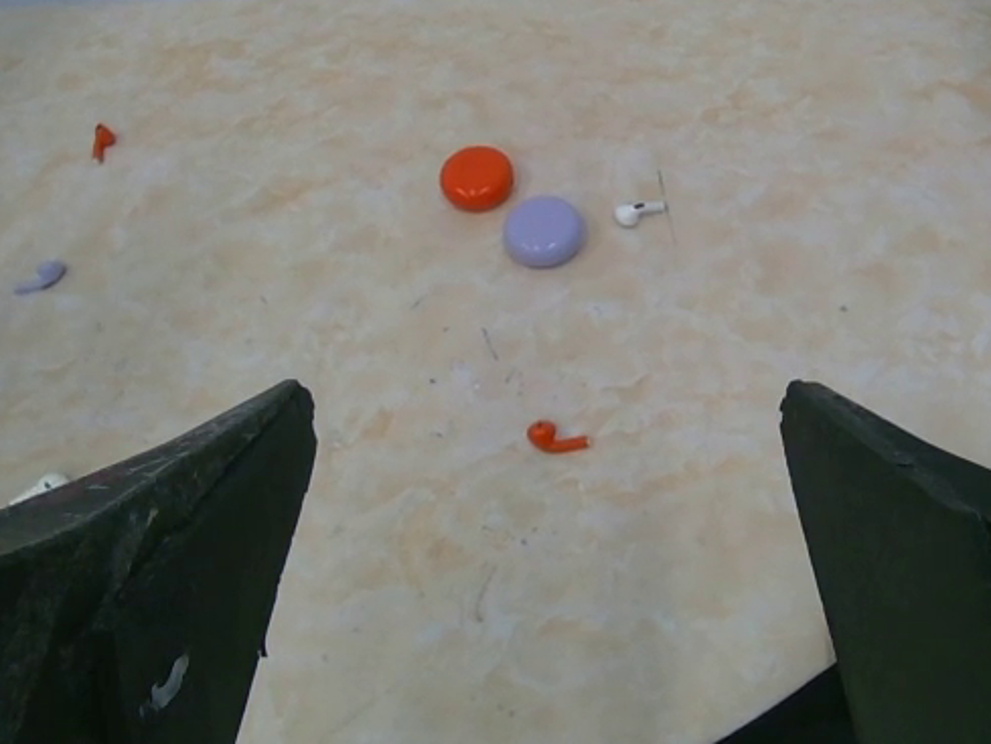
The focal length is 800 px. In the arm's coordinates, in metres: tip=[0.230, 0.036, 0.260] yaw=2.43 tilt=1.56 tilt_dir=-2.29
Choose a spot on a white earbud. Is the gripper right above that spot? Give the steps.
White earbud: at (629, 211)
Spot straight below the gripper: (617, 698)
Gap right in the image ≈ 0.020 m
Gap up in the image ≈ 0.274 m
Image right, in the arm's axes = (cos(yaw), sin(yaw)) = (cos(2.43), sin(2.43)) = (-0.757, 0.653)
Image up, in the arm's axes = (-sin(yaw), cos(yaw)) = (-0.653, -0.757)
Move = gap right × image right + gap up × image up = 0.020 × (-0.757, 0.653) + 0.274 × (-0.653, -0.757) = (-0.194, -0.194) m
Goal = tip + move = (0.230, 0.036) + (-0.194, -0.194) = (0.036, -0.158) m
Distance to move = √((-0.194)² + (-0.194)²) = 0.274 m
Lined up (within 0.02 m)? 0.274 ≥ 0.02, so no
